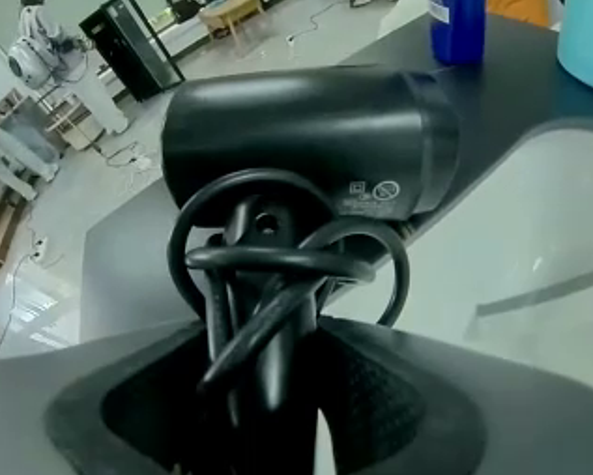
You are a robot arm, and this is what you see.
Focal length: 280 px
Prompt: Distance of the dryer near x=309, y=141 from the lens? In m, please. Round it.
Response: About 0.09 m.

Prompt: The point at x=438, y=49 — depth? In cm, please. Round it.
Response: About 18 cm.

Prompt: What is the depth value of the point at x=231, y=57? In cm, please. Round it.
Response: About 244 cm.

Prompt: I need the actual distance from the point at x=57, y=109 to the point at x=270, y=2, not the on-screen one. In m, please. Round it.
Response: About 3.30 m.

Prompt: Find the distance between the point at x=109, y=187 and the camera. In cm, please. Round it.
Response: About 193 cm.

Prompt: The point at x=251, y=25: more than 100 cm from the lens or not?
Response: Yes.

